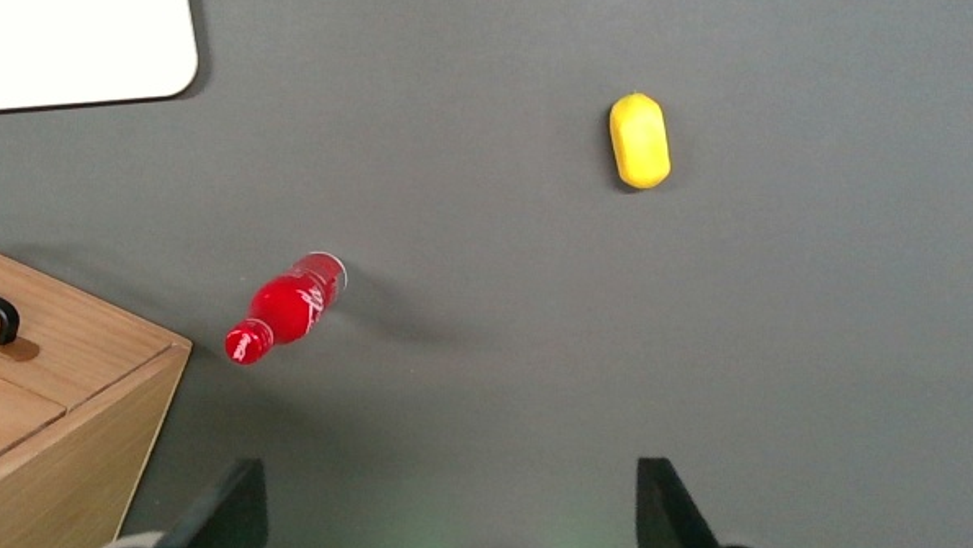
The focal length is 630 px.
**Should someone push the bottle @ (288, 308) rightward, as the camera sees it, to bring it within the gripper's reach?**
yes

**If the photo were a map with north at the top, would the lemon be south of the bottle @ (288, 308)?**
no

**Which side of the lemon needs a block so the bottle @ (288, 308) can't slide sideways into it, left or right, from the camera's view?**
left

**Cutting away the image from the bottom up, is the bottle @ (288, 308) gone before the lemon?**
yes

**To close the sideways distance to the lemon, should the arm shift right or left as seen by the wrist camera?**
right

